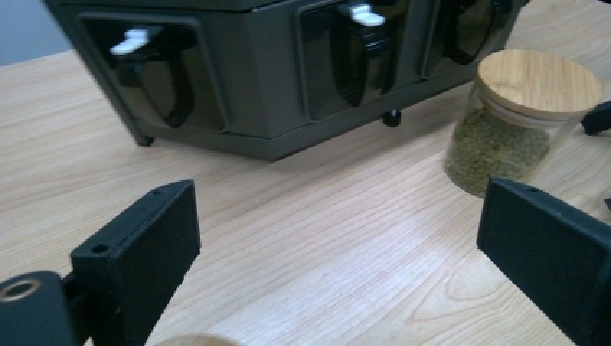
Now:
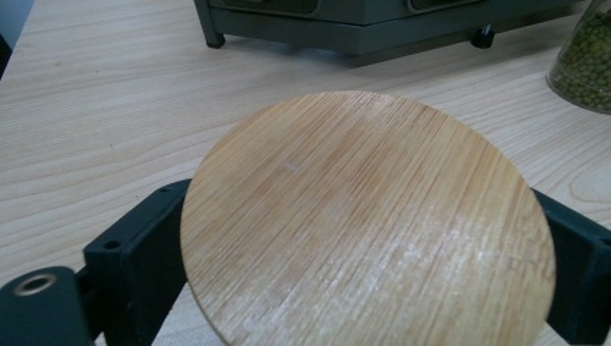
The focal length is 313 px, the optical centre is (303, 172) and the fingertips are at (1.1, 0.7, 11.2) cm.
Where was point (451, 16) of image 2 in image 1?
[353, 114]
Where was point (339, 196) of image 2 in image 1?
out of view
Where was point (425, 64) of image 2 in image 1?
[339, 150]
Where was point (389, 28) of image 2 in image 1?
[296, 134]
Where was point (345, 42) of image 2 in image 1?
[257, 153]
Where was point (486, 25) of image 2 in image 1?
[392, 110]
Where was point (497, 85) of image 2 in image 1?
[400, 172]
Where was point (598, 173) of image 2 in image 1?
[471, 268]
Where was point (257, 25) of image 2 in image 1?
[178, 133]
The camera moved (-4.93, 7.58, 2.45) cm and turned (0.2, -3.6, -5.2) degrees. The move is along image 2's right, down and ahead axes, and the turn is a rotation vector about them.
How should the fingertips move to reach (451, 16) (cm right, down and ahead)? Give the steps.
Match in image 1: (353, 114)
Lens distortion: small
With the camera's turn undone = (353, 114) rotated by (-0.2, 3.6, 5.2) degrees = (378, 120)
Parallax in y = 120 − 16 = 104 px
Pixels from centre = 120 − 172 = -52 px
Depth = (focal length × move down − pixels from centre × move ahead) ÷ parallax = (313 × 7.58 − (-52) × 2.45) ÷ 104 = (2372.54 − (-127.4)) ÷ 104 = 2499.94 ÷ 104 = 24.0 cm
Right of the camera ≈ 11.5 cm
Down from the camera ≈ -12.1 cm
Offset = (right, down, depth) − fingertips = (11.5, -12.1, 24.0) − (1.1, 0.7, 11.2) = (10.4, -12.8, 12.8) cm
Between the fingers? no
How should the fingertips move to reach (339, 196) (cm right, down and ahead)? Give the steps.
Match in image 1: out of view, so can't triangulate
Depth by eye ≈ 6.2 cm
Right of the camera = (x − centre x) × depth ÷ focal length = (339 − 303) × 6.2 ÷ 313 = 0.7 cm
Down from the camera = (y − centre y) × depth ÷ focal length = (196 − 172) × 6.2 ÷ 313 = 0.5 cm
Offset = (right, down, depth) − fingertips = (0.7, 0.5, 6.2) − (1.1, 0.7, 11.2) = (-0.4, -0.2, -5.0) cm
Between the fingers? maybe
